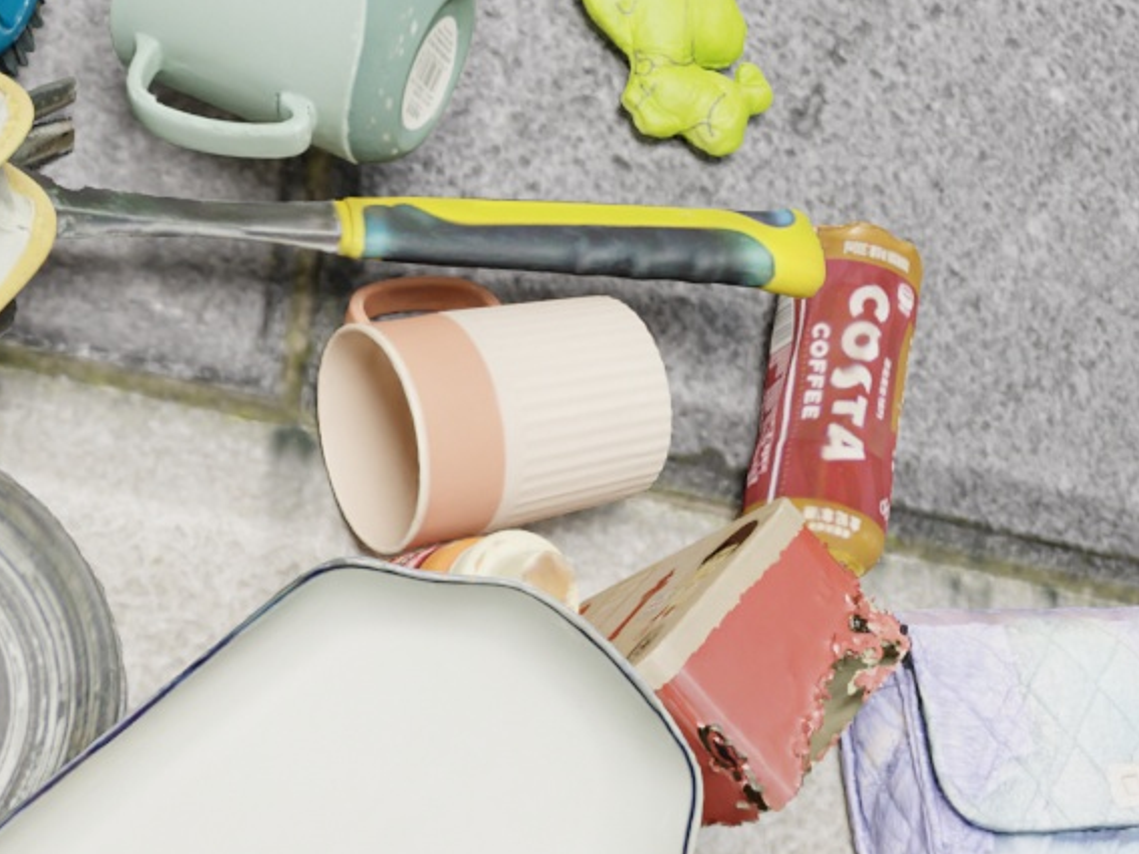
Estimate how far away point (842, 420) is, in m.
0.718
